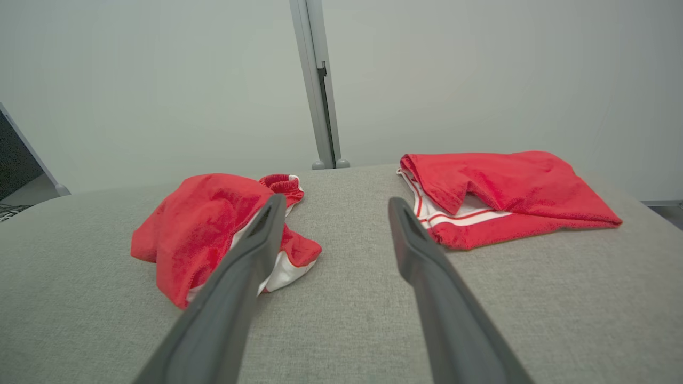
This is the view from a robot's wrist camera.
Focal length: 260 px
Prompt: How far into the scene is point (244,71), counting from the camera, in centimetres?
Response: Maybe 63.7cm.

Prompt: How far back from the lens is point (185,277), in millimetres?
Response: Around 190mm.

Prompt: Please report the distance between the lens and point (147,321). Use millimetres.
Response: That's 224mm.

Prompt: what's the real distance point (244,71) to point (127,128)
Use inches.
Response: 16.9in or so.

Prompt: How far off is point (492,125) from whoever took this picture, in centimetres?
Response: Point (492,125) sits about 64.1cm away.

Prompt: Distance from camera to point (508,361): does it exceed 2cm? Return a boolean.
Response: True

